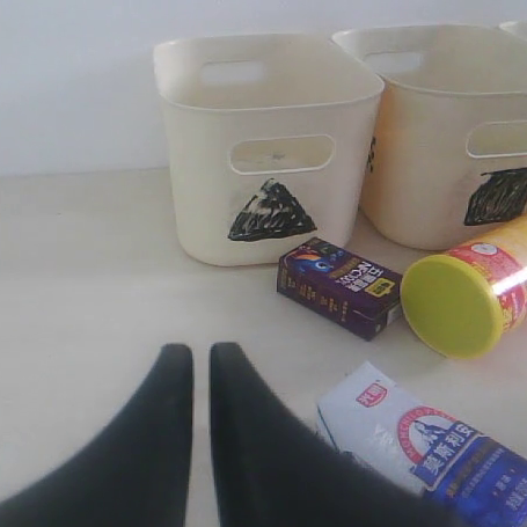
If the yellow tube were slid straight up to the top edge of the photo, would it still be in the right half?
yes

To set a sponge in the same half of the image as the yellow tube, should the robot put it in the left or right half?
right

